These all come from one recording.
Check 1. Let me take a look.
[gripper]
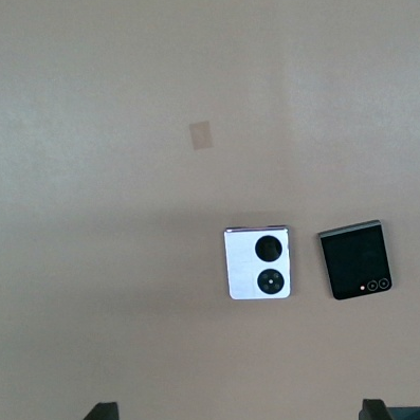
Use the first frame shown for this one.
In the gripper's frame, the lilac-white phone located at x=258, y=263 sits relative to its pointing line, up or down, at 2.3 cm up.
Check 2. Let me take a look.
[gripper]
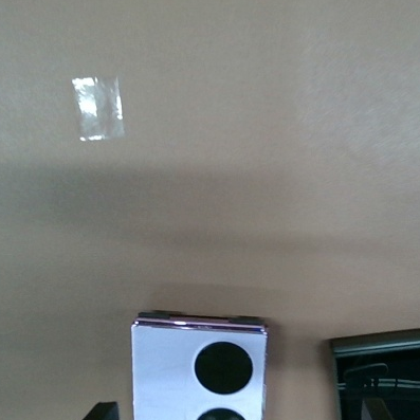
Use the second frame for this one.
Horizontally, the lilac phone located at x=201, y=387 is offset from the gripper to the left.
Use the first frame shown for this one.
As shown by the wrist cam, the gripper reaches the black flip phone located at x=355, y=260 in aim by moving up.
